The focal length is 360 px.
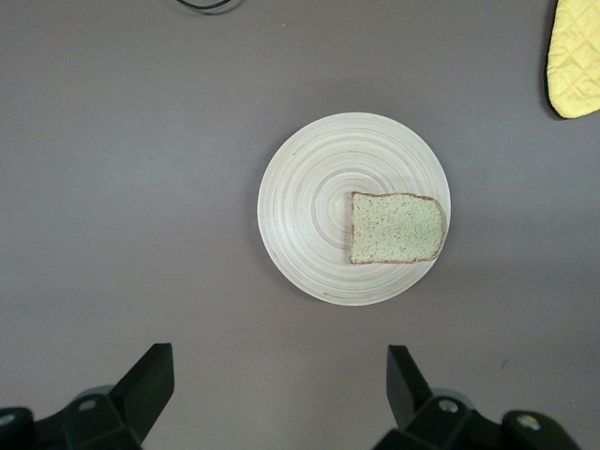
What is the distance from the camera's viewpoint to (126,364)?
640 mm

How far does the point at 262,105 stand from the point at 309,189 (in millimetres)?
159

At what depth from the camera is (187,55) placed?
586 mm

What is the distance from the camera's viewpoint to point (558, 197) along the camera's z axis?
0.60 m

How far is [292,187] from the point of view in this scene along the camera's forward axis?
58.7 centimetres

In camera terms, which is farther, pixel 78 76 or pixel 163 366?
pixel 78 76

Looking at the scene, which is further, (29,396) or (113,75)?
(29,396)

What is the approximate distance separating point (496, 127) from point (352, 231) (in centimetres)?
29.0

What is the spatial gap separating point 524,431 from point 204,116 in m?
0.60

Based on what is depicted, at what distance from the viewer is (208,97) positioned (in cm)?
59.3

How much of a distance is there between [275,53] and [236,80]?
0.247 ft

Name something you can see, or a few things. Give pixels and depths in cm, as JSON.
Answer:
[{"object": "plate", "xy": [310, 205], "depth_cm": 59.8}]

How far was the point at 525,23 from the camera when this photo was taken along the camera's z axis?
0.57 meters

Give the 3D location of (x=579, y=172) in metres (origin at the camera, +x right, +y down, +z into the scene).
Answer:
(0.457, -0.094, 0.594)

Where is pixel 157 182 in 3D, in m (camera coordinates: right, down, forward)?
(-0.243, -0.078, 0.608)

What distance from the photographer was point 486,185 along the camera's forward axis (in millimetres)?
602

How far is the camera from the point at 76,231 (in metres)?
0.62

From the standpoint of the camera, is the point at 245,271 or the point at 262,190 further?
the point at 245,271
